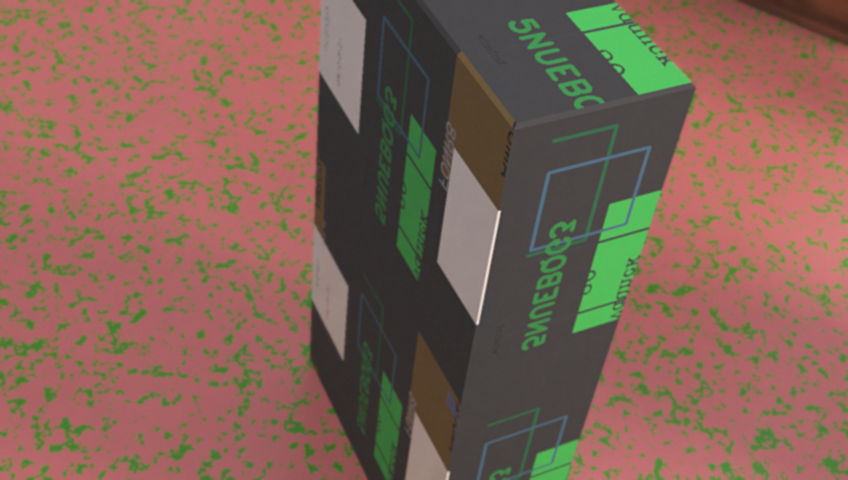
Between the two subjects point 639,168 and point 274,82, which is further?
point 274,82

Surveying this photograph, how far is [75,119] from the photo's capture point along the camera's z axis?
451 mm

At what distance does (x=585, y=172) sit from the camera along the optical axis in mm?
216

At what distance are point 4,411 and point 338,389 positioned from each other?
4.11 inches

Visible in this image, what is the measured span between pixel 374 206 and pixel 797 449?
18.0 centimetres

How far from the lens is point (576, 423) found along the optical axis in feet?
0.944

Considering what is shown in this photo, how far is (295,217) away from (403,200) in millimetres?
171

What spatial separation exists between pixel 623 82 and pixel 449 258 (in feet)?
0.181

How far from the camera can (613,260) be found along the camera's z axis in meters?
0.242

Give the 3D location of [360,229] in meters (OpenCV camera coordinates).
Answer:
(-0.016, -0.003, 0.292)

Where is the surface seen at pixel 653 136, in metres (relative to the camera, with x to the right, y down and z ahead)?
(0.044, -0.020, 0.217)

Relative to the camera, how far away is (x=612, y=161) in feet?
0.713

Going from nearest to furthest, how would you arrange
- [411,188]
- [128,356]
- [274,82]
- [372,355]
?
[411,188] < [372,355] < [128,356] < [274,82]

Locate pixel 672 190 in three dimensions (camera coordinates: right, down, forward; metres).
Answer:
(0.100, -0.020, 0.454)

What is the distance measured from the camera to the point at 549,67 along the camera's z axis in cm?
21.1

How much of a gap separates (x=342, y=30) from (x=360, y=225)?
52 mm

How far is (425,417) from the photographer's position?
28.1cm

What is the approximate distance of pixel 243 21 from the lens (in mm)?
507

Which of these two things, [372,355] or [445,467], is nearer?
[445,467]

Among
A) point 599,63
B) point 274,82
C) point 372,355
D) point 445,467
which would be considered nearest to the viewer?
point 599,63

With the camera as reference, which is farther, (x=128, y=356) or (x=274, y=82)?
(x=274, y=82)

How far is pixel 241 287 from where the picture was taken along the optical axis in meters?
0.397
